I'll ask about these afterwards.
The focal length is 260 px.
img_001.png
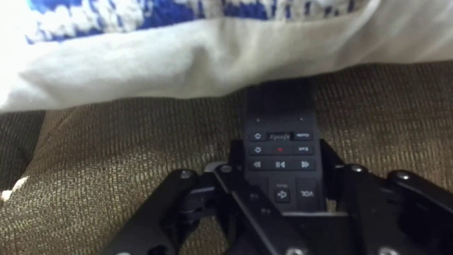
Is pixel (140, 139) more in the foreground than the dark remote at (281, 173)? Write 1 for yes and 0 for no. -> 0
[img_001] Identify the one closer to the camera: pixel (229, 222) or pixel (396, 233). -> Pixel (396, 233)
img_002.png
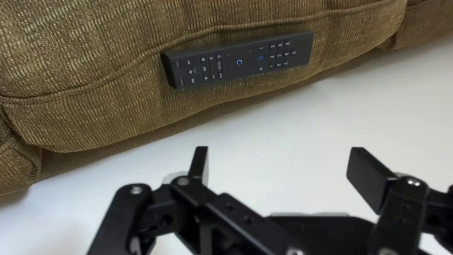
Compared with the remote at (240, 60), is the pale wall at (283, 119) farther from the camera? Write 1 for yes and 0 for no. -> 1
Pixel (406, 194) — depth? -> 103 mm
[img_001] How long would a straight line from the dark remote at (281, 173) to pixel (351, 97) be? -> 90 mm
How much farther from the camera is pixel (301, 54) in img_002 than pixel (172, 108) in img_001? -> 136 mm
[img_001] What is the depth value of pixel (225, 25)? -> 95 mm
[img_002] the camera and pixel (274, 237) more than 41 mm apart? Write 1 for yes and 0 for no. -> 1
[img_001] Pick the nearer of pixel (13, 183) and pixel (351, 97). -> Pixel (351, 97)
